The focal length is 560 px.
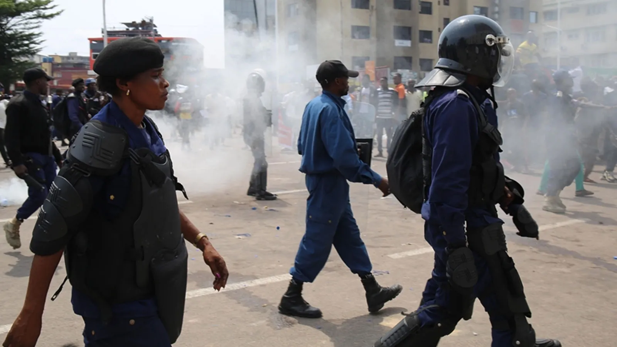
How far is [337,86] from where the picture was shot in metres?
3.93

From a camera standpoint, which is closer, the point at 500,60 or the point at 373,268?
the point at 500,60

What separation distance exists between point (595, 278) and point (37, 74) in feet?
17.9

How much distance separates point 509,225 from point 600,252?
1.29 m

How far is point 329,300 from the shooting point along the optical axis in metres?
4.15

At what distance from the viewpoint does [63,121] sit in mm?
8062

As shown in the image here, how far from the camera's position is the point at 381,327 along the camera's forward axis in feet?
12.0

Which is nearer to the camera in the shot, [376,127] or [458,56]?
[458,56]

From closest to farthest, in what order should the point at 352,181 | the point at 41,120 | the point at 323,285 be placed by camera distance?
the point at 352,181, the point at 323,285, the point at 41,120

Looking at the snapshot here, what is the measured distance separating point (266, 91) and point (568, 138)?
752 cm

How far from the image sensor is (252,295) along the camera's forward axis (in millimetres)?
4273

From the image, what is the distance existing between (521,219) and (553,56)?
10269mm

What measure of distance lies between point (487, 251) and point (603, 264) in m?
3.26

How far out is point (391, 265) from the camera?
5008 millimetres

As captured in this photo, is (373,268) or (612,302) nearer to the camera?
(612,302)

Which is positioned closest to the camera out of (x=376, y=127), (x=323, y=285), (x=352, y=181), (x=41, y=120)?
(x=352, y=181)

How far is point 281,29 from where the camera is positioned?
1290cm

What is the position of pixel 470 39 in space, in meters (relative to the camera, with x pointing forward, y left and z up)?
(2.59, -0.75, 0.62)

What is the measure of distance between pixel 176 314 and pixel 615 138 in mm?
9841

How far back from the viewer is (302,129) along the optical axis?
4023 mm

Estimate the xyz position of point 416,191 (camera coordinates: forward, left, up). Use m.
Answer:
(2.65, -0.51, -0.09)

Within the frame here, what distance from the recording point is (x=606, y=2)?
29.8ft

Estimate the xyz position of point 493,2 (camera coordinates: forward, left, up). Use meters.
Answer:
(11.14, -3.71, 3.41)
